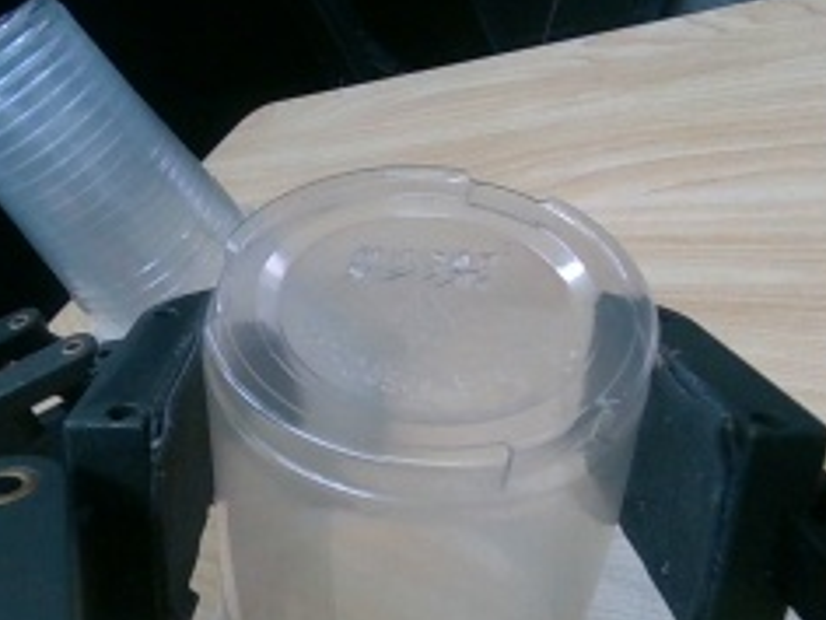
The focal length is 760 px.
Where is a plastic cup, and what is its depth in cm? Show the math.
Position in the image: (432, 327)
Edge pixels: (215, 453), (631, 453)
Span in pixels = 631 - 215 = 416 px
Physical span: about 4.6 cm
Distance = focal length * physical span / span in pixels = 760 * 4.6 / 416 = 8.4 cm
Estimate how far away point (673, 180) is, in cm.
30.6
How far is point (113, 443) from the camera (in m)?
0.070
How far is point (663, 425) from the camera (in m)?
0.085
